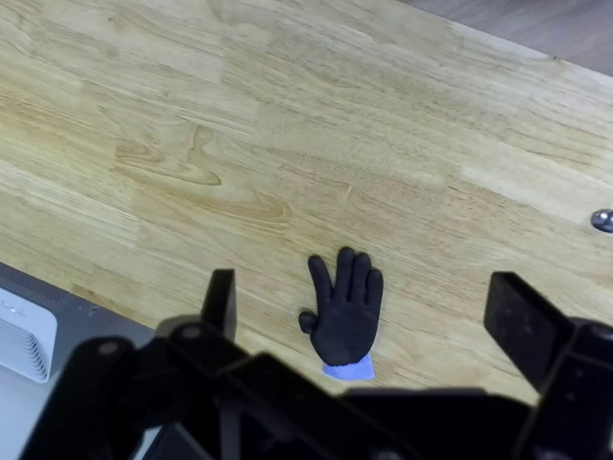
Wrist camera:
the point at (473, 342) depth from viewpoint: 60 centimetres.
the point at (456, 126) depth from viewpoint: 51 centimetres.
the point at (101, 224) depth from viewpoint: 66 centimetres.
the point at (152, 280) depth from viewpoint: 67 centimetres.
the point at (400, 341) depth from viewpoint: 62 centimetres.
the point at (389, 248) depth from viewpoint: 58 centimetres.
